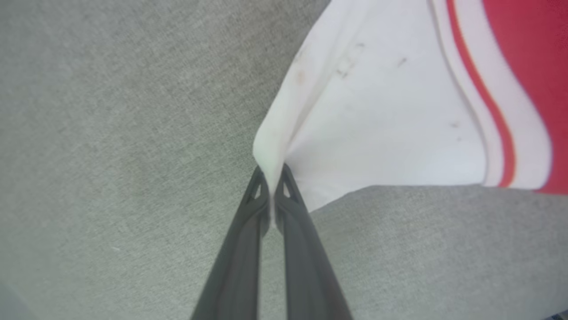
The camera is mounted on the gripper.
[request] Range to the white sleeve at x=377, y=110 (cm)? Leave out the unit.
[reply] 10.4
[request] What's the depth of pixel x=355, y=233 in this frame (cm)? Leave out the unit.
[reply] 12.3
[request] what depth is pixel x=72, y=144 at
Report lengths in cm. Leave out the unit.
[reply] 12.0
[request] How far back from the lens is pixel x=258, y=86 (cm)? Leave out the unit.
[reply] 10.4
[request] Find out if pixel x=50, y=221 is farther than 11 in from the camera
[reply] No.
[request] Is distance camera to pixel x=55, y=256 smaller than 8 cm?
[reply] No.
